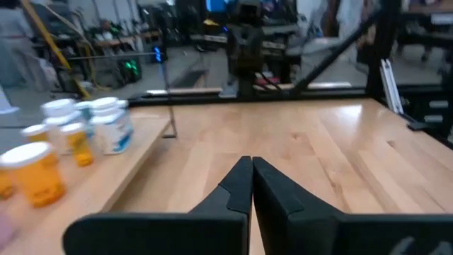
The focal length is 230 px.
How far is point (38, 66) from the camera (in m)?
3.86
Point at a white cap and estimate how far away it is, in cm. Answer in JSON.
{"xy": [37, 129], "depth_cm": 32.2}
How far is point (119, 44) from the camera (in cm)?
440.8
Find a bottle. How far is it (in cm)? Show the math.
Pixel: (110, 122)
Edge pixels: (105, 97), (117, 153)
Apparent size = sqrt((117 - 105)**2 + (153 - 97)**2) = 57 px
Physical size ~ 8.8 cm
Depth = focal length * physical size / apparent size = 230 * 8.8 / 57 = 35.5 cm
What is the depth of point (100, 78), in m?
4.07
